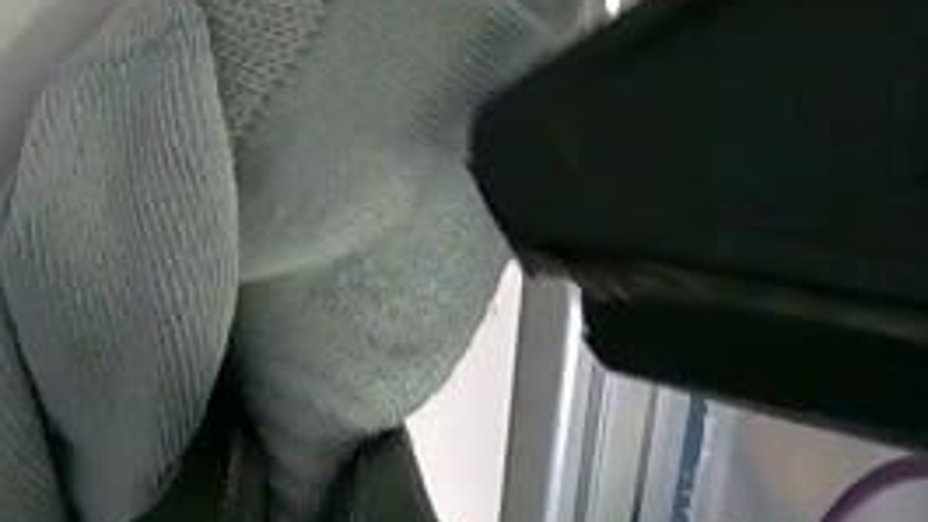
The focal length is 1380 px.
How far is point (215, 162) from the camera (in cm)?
11.5
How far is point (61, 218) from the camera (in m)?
0.12
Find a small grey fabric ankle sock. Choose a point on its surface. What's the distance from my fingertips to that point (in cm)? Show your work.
Where the fingertips would meet: at (322, 431), depth: about 14.9 cm
Small grey fabric ankle sock: at (246, 187), depth: about 11.9 cm
Ahead = object depth - fingertip depth = 11.9 - 14.9 = -3.0 cm
Right of the fingertips: about -0.5 cm
Down from the fingertips: about -2.5 cm
Straight-line distance = sqrt(ahead^2 + right^2 + down^2) = sqrt((-3.0)^2 + (-0.5)^2 + (-2.5)^2) = 3.9 cm
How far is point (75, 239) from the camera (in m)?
0.12
